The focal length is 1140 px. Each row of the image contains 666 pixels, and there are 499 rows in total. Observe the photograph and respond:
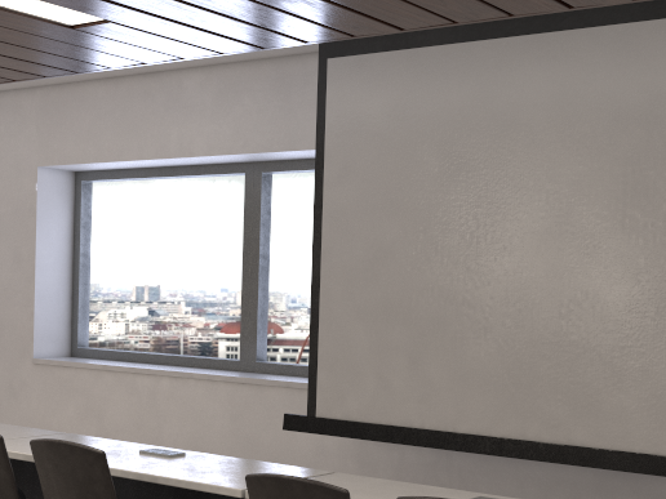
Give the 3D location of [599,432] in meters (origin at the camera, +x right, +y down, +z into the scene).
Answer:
(1.22, 0.84, 5.25)

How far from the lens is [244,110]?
24.1 ft

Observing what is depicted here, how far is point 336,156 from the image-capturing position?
6148mm

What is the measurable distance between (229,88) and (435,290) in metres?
2.38

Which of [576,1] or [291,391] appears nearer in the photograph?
[576,1]

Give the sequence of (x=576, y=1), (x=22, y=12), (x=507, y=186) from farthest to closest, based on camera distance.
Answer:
(x=507, y=186) → (x=22, y=12) → (x=576, y=1)

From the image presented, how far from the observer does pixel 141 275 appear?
27.4 feet

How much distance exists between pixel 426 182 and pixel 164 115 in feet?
8.37

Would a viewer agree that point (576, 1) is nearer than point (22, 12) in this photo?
Yes

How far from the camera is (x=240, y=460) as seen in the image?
4.59m

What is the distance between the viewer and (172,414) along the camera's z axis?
757 cm

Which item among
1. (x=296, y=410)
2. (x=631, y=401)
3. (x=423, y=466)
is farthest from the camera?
(x=296, y=410)

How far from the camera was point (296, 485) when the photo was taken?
3296 mm

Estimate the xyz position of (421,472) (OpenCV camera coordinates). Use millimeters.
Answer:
(503, 1272, 6478)

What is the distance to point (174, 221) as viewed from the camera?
26.9ft

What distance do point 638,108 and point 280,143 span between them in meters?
2.56

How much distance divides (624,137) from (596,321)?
84cm

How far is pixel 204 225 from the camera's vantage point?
804 centimetres

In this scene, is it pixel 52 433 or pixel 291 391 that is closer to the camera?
pixel 52 433

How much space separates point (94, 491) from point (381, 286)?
242 centimetres

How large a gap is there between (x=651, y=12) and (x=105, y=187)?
15.2 ft

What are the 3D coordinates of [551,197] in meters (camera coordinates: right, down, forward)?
(1.02, -0.24, 5.44)

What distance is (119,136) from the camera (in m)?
7.96
